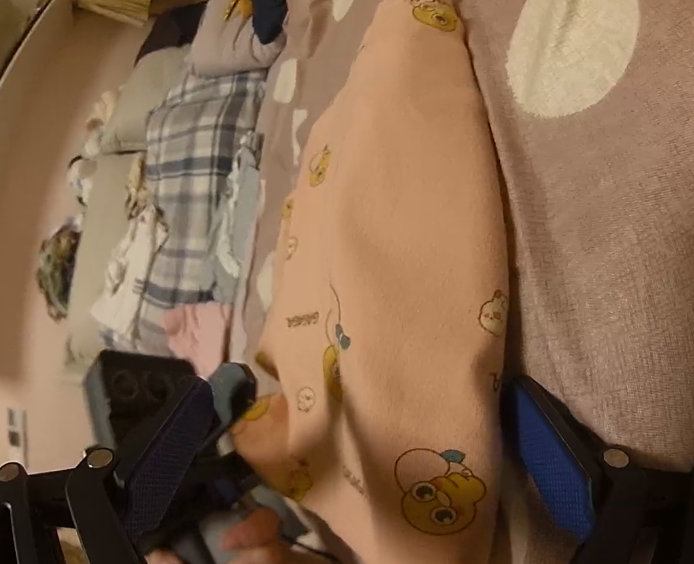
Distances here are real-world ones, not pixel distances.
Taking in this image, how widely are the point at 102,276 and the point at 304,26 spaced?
0.823 m

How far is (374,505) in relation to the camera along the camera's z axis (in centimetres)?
9.8

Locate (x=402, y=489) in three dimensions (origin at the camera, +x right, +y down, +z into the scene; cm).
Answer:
(1.5, 5.9, 9.4)

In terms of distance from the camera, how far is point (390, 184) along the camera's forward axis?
118mm

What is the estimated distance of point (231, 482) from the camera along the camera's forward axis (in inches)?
7.33

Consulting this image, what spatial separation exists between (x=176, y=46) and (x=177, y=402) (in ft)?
4.392

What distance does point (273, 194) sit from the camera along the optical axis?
44.2cm

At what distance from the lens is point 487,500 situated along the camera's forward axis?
0.083m

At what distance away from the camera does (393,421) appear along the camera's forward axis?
10.0 centimetres

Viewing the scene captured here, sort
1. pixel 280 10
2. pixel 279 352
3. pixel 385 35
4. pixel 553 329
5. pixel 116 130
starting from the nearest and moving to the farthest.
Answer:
pixel 553 329
pixel 385 35
pixel 279 352
pixel 280 10
pixel 116 130

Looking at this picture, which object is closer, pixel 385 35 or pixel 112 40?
pixel 385 35

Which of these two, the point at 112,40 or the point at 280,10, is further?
the point at 112,40

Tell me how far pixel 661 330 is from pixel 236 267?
61.0 centimetres

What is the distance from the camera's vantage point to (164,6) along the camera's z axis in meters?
1.149

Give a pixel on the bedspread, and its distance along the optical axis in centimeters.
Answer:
(665,224), 5.6 centimeters

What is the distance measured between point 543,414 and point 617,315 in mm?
30

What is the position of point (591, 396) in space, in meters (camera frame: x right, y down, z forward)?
(0.055, 0.026, 0.068)

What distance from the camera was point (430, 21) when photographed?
0.124m

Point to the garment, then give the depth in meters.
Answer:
[399, 255], 0.112 meters
